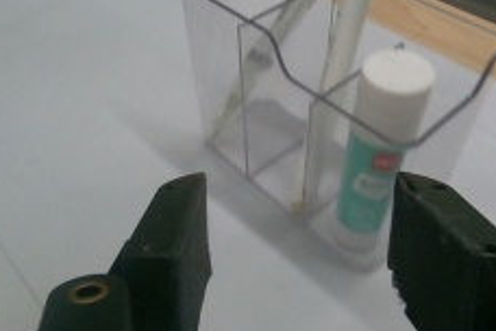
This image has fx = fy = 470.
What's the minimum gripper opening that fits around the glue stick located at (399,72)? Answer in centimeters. 2.1 cm.
